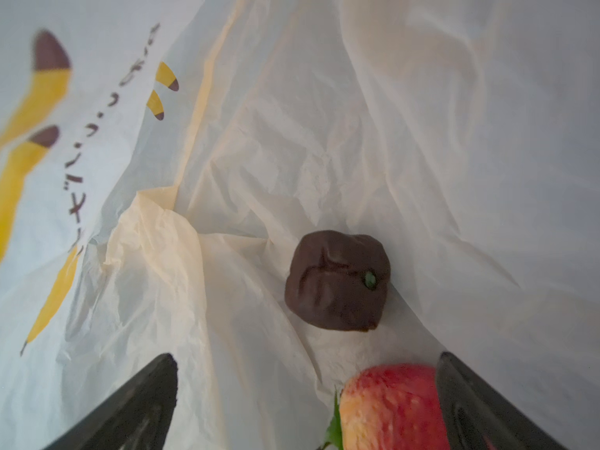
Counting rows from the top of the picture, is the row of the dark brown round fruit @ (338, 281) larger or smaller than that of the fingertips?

smaller

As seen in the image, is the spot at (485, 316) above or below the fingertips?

above

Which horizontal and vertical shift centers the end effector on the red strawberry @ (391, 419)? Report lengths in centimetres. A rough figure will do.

right by 4 cm / down by 3 cm

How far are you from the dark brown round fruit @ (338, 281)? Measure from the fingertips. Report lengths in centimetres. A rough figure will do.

6 cm

